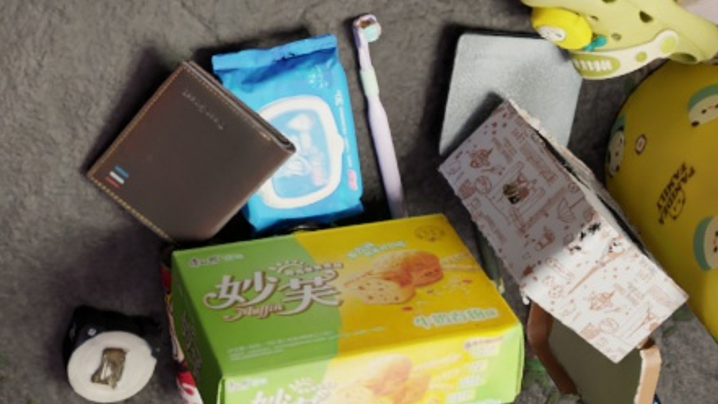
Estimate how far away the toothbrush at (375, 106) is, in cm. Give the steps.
Edges: (364, 14), (392, 217)
Physical span across the line of sight ≈ 15.4 cm
Span in the image = √((392 − 364)² + (217 − 14)²) = 205 px
Focal length ≈ 1490 px
Distance from the camera = focal length × physical span / span in the image = 1490 × 15.4 / 205 = 111.9 cm
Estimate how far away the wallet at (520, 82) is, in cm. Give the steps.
Edges: (447, 93), (579, 93)
Physical span across the line of sight ≈ 10.1 cm
Span in the image = 579 − 447 = 132 px
Distance from the camera = focal length × physical span / span in the image = 1490 × 10.1 / 132 = 114.0 cm
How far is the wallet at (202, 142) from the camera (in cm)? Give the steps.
Edges: (241, 100), (137, 221)
Physical span across the line of sight ≈ 11.0 cm
Span in the image = √((241 − 137)² + (221 − 100)²) = 160 px
Distance from the camera = focal length × physical span / span in the image = 1490 × 11.0 / 160 = 102.4 cm
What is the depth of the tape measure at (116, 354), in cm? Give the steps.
Edges: (61, 347), (158, 346)
Physical span across the line of sight ≈ 7.2 cm
Span in the image = √((158 − 61)² + (347 − 346)²) = 97 px
Distance from the camera = focal length × physical span / span in the image = 1490 × 7.2 / 97 = 110.6 cm
